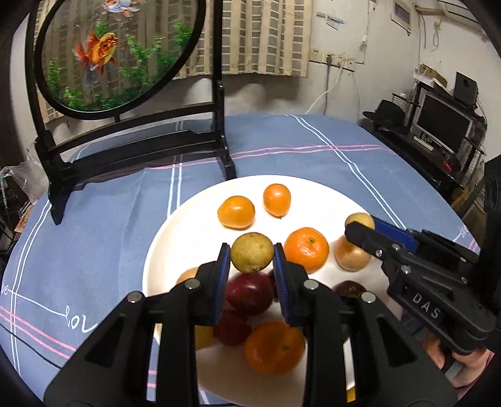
if the fingers only open to 1 cm, is the yellow-brown fruit @ (252, 256) too wide for them? Answer yes or no. yes
Seen from the wrist camera, is moving the yellow-brown fruit @ (252, 256) toward the black stand @ (141, 150) a move to the right or to the left? left
With respect to the camera, is the black stand @ (141, 150) moved farther or closer when it's brought to the yellow-brown fruit @ (252, 256)? closer
Should the black stand @ (141, 150) go down or up in the frame in order to reach the yellow-brown fruit @ (252, 256)? down
